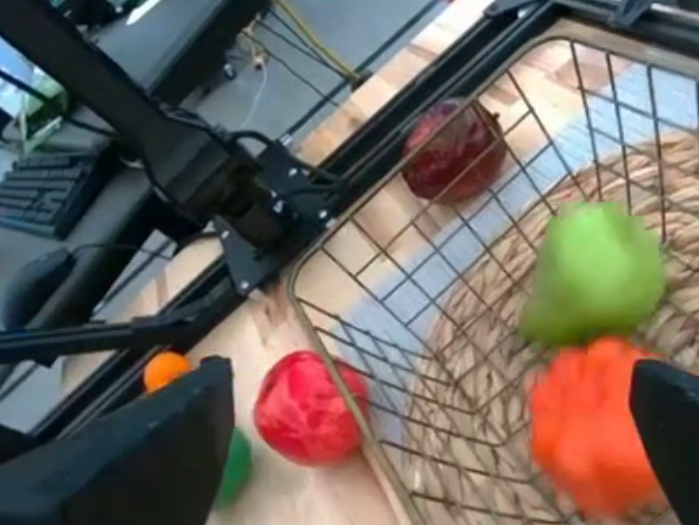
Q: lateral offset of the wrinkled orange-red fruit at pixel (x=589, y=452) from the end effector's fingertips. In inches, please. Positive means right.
3.1
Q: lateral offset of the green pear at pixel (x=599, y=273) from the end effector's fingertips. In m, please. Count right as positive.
0.104
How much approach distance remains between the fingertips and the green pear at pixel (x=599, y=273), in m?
0.193
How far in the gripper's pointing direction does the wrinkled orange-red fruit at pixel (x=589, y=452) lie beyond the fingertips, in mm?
112
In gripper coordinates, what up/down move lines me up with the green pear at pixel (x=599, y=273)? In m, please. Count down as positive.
0.046
